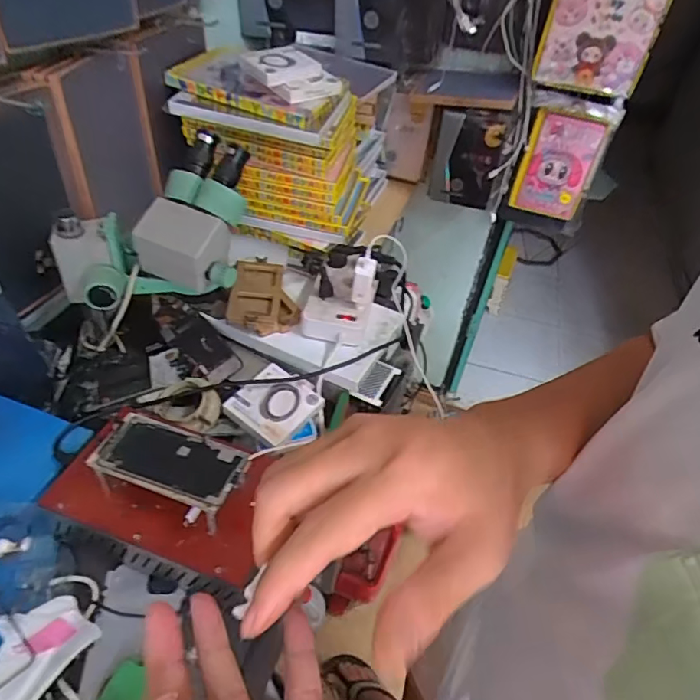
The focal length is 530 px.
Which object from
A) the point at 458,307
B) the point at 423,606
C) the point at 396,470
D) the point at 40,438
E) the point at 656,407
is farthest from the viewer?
the point at 458,307

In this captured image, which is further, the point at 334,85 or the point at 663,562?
the point at 334,85

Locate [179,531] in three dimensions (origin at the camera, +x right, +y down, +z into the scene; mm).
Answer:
(-190, 203, 587)

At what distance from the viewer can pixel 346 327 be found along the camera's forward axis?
0.819 m

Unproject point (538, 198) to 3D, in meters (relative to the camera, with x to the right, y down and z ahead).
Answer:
(0.441, -0.355, 1.233)

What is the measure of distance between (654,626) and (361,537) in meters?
0.130

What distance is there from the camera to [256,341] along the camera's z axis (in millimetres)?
837

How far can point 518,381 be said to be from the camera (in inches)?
84.33

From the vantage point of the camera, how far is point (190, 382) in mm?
771

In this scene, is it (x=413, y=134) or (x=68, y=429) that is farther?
(x=413, y=134)

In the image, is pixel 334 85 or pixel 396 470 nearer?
pixel 396 470

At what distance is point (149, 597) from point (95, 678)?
3.48 inches

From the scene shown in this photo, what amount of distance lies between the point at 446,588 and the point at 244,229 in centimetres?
91.4

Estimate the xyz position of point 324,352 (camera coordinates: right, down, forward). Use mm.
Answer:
(-41, 4, 847)

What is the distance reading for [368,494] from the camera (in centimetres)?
23.3

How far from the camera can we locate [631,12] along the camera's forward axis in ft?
3.033

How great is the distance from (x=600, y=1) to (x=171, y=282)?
88.0 centimetres

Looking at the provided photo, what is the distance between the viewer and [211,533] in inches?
22.98

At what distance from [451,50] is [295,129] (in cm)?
49.4

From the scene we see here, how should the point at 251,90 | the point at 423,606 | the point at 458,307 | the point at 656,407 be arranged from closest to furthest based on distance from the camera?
the point at 423,606
the point at 656,407
the point at 251,90
the point at 458,307

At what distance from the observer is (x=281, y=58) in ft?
3.030

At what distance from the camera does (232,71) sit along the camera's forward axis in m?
1.006

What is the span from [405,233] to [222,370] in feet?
2.389
